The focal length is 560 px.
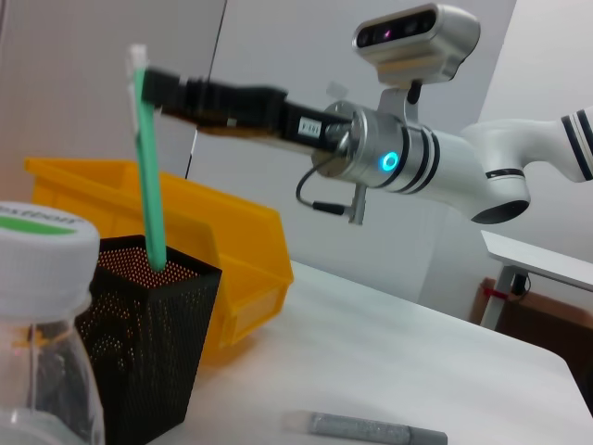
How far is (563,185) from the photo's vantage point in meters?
2.450

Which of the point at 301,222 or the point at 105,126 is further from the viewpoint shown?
the point at 301,222

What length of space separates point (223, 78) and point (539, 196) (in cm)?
199.0

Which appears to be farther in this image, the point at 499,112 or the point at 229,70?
the point at 499,112

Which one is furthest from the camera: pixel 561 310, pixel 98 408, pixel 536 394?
pixel 561 310

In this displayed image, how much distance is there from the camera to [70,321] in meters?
0.137

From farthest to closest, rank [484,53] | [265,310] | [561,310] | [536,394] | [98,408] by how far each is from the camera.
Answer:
[561,310]
[484,53]
[536,394]
[265,310]
[98,408]

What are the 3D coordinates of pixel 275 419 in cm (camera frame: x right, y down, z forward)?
(-1.1, 14.3, 41.8)

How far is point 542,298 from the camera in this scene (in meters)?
2.402

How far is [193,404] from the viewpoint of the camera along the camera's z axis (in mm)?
408

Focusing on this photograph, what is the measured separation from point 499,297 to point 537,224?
0.625 metres

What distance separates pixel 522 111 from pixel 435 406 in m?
2.231

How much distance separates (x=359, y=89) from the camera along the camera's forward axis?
833 millimetres

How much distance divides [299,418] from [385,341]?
0.728ft

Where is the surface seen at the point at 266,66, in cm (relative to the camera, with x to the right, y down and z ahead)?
(-3.7, -24.3, 86.7)

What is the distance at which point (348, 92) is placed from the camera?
32.99 inches

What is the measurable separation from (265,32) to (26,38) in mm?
407

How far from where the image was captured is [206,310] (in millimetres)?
359

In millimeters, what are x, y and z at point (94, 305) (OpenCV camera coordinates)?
(-108, 45, 314)

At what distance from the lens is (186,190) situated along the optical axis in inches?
22.61

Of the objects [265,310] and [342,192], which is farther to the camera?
[342,192]

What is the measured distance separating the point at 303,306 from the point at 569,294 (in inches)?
89.43

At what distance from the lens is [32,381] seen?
5.17 inches
